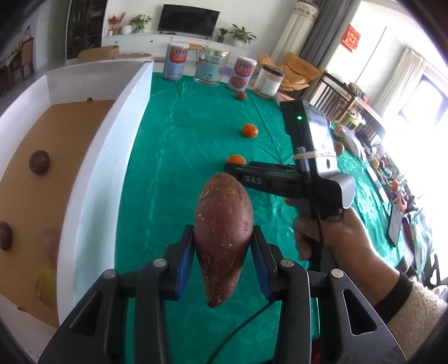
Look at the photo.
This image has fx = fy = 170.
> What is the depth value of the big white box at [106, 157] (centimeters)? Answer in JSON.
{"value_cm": 13.4}
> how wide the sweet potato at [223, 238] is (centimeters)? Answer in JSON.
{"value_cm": 3.4}
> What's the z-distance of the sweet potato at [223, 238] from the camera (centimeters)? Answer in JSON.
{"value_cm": 9.3}
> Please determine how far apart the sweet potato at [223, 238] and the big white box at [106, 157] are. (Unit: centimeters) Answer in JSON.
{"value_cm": 12.9}
